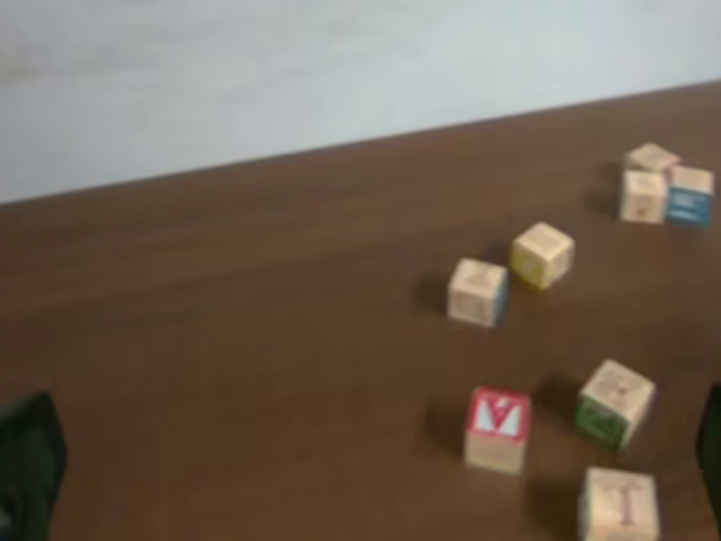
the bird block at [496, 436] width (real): 1.2 inches
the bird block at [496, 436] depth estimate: 13.3 inches
